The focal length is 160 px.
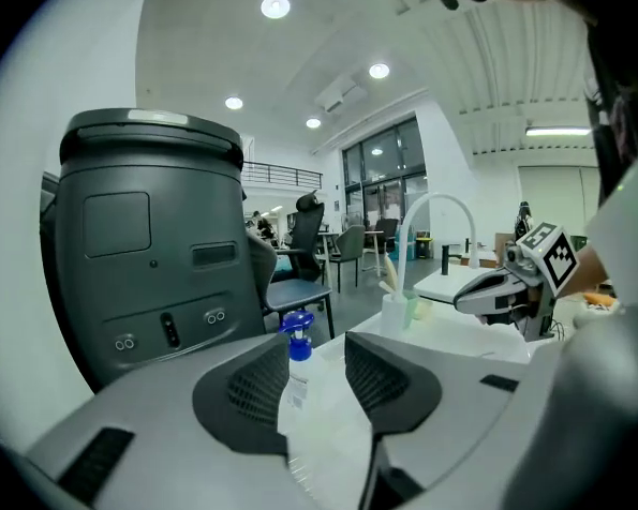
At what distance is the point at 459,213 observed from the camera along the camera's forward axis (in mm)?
3121

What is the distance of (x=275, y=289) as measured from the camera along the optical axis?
0.941 metres

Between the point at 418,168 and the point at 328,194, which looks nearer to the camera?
the point at 418,168

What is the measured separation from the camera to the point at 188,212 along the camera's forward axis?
310 mm

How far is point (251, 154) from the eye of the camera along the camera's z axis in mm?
5177

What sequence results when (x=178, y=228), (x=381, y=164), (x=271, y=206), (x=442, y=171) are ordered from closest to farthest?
(x=178, y=228) < (x=442, y=171) < (x=381, y=164) < (x=271, y=206)

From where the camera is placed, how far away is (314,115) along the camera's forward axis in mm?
4743

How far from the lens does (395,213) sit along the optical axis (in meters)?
5.056

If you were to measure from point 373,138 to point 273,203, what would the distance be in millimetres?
4597

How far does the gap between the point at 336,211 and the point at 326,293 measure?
6.329 m

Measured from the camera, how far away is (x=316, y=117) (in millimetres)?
4877

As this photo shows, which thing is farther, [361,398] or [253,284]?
[253,284]

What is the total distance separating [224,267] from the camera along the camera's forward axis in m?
0.393

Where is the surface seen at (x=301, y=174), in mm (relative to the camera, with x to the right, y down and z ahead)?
(-729, -3496, 6505)

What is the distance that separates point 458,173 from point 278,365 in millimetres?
4730

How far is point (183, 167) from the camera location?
0.290 metres

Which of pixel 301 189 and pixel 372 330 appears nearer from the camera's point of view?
pixel 372 330

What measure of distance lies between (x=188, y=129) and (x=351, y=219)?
675.0cm

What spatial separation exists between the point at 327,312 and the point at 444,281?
683 mm

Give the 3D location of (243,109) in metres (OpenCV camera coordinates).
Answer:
(-2.378, -4.662, 3.831)

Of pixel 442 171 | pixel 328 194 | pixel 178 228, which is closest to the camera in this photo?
pixel 178 228

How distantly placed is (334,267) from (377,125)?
16.824ft

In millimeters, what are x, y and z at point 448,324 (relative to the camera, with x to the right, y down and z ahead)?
(371, 198, 372)
